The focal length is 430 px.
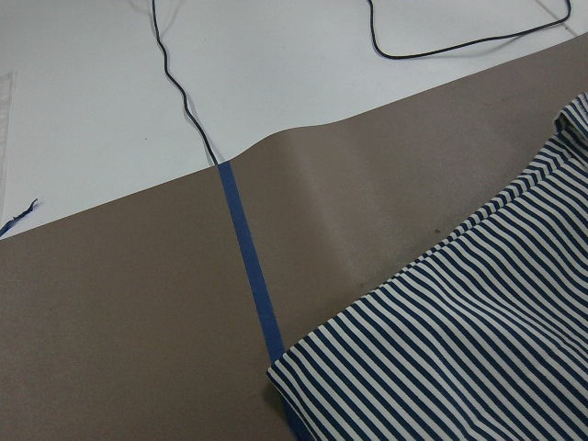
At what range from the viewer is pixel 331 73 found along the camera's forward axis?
1.684 ft

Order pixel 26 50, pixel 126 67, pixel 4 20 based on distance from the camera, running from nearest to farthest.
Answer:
pixel 126 67, pixel 26 50, pixel 4 20

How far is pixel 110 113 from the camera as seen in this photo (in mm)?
540

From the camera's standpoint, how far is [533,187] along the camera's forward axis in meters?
0.26

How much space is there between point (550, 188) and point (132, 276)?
0.27m

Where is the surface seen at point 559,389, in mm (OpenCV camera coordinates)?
(125, 78, 200)

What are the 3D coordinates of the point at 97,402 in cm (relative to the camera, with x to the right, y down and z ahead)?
(-11.8, 10.8, 25.6)

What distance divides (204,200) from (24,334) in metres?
0.15

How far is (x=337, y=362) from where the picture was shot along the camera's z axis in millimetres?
222

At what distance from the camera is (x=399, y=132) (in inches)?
12.57

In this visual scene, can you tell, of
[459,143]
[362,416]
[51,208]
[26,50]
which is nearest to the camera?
[362,416]

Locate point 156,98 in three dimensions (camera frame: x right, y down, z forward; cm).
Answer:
(-17.4, -15.7, 53.9)

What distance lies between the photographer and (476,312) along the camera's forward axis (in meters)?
0.22

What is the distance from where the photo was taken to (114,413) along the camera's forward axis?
251mm

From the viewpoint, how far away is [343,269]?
0.894 ft

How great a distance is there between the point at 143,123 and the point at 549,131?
428 millimetres

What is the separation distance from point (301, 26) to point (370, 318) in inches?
18.11

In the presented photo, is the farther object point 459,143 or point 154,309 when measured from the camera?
point 459,143

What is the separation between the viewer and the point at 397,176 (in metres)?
0.30

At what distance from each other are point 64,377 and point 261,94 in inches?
14.47

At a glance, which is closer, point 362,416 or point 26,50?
point 362,416

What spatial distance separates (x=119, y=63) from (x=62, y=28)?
0.16 m

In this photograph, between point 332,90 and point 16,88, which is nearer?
point 332,90
